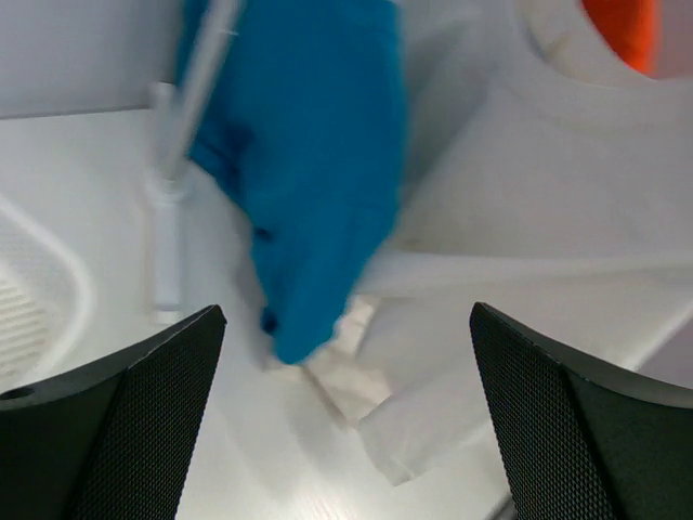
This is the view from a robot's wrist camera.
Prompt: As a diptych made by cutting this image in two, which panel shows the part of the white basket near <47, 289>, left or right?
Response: left

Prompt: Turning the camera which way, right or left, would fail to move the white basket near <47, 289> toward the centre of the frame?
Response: right

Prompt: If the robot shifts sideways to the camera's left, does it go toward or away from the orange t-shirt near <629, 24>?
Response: away from

